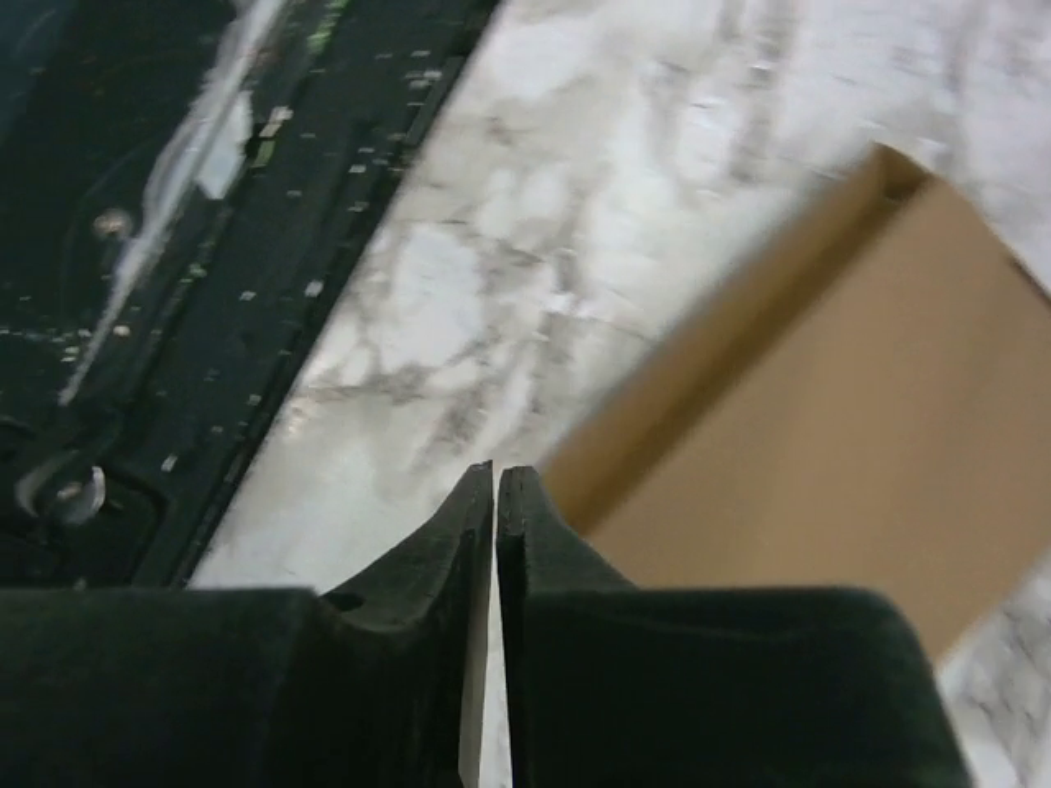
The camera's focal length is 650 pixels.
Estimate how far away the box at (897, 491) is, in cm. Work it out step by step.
Real span ~ 15.4 cm
Endpoints: (708, 302), (1002, 596)
Span in pixels = sqrt((1002 - 708)**2 + (596 - 302)**2) = 416 px
Depth = focal length * real span / span in pixels = 650 * 15.4 / 416 = 24.1 cm
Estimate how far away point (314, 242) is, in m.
0.243
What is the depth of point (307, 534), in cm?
24.8
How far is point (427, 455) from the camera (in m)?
0.250
